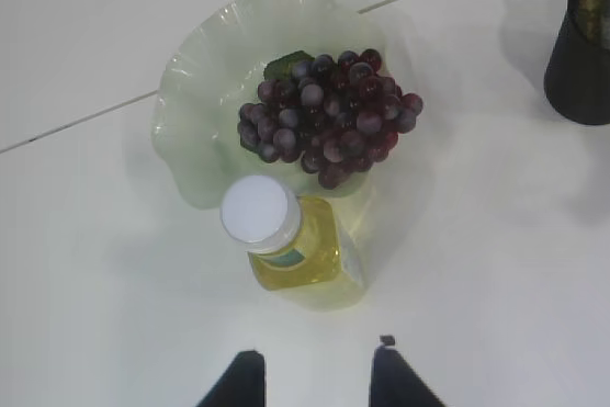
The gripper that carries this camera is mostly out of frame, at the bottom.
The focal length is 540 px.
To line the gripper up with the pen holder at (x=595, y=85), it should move 0.207 metres right and 0.043 metres up.
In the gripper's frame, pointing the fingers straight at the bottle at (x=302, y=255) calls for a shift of 0.007 metres left and 0.045 metres down.
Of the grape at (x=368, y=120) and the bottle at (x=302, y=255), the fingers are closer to the bottle.
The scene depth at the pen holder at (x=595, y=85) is 0.400 metres.
